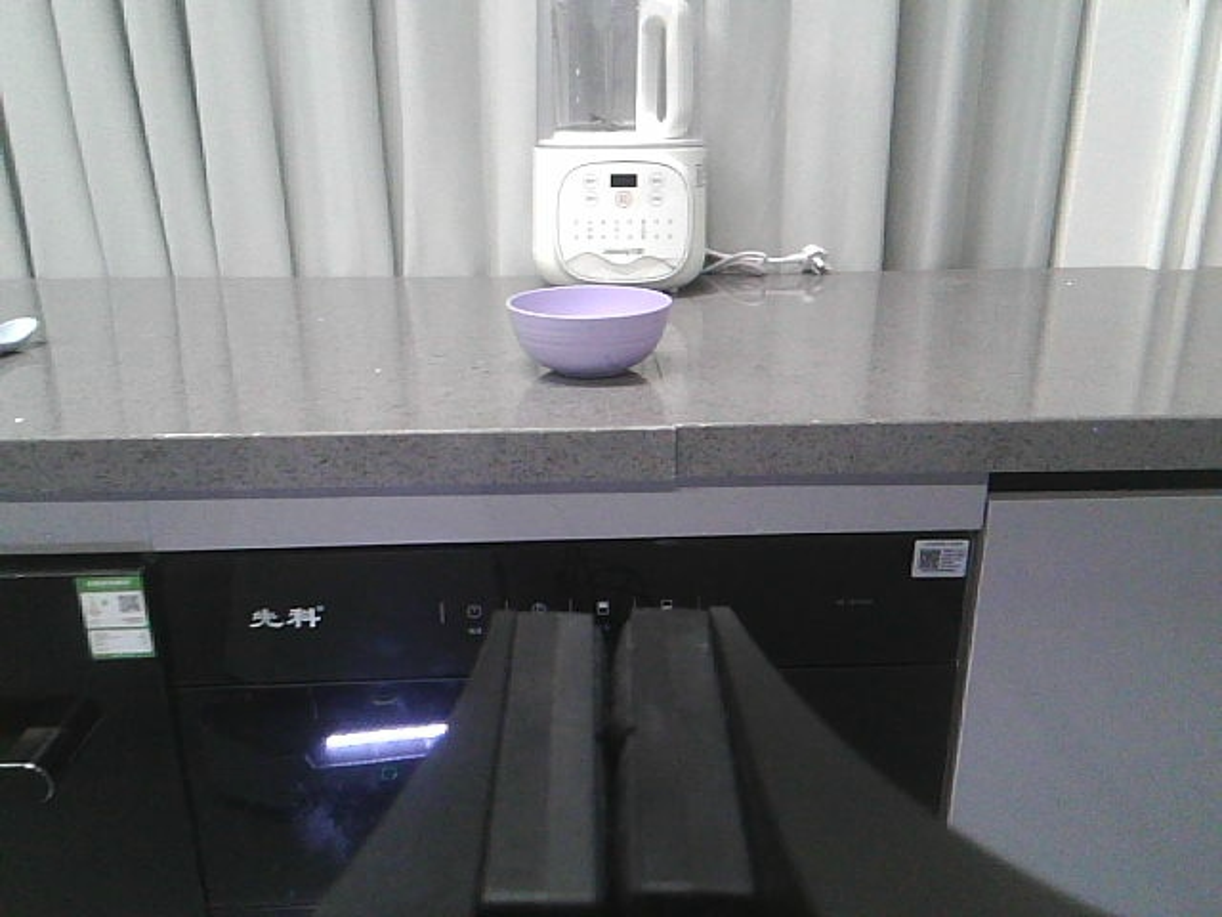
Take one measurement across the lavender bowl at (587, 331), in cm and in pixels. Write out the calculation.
Real size ~ 11.7 cm
Edges: (514, 331), (663, 331)
Apparent size = 663 - 514 = 149 px
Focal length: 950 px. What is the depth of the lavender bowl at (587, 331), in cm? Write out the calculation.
Depth = focal length * real size / apparent size = 950 * 11.7 / 149 = 74.6 cm
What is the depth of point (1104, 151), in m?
1.227
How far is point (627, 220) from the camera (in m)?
1.047
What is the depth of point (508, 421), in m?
0.660
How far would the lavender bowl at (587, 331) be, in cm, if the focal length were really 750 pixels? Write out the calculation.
Depth = focal length * real size / apparent size = 750 * 11.7 / 149 = 58.9 cm
